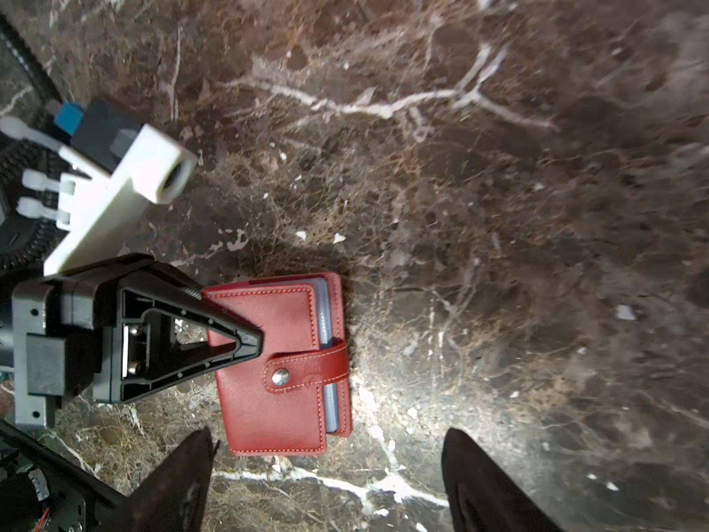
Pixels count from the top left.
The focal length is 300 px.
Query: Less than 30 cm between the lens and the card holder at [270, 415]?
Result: yes
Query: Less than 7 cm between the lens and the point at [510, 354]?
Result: no
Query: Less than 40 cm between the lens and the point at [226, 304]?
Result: yes
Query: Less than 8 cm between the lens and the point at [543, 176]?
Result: no
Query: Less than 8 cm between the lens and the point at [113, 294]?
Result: no
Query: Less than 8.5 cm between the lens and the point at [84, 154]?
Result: no
